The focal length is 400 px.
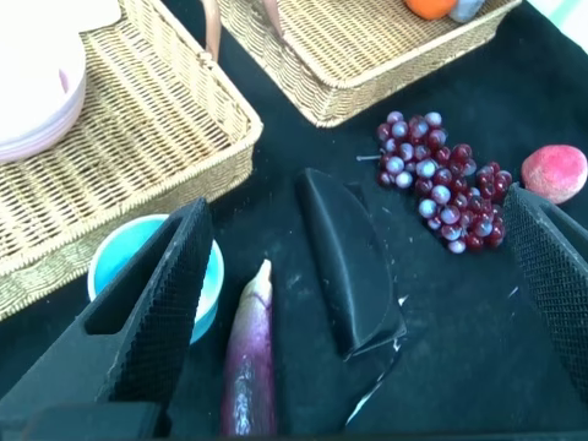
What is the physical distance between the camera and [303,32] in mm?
505

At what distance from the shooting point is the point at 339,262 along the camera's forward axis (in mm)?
346

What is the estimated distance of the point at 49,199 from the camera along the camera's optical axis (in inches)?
13.67

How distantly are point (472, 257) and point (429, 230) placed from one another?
55 millimetres

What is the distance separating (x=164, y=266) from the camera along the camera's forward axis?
0.308ft

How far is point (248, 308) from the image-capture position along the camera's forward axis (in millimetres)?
322

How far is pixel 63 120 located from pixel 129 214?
0.325 feet

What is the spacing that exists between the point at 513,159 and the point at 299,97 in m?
0.290

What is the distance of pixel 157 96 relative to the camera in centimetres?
41.5

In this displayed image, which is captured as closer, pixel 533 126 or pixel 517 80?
pixel 533 126

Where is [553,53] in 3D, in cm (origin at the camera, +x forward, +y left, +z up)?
(61.7, -42.9, 27.7)

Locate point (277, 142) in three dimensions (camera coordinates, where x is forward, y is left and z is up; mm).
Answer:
(430, 17, 84)

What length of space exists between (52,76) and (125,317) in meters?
0.335

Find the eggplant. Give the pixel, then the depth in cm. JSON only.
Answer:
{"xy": [248, 355], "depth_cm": 29.6}

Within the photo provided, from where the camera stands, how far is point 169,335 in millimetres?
93

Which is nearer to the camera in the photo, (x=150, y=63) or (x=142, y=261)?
(x=142, y=261)

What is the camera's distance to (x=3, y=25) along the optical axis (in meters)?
0.335
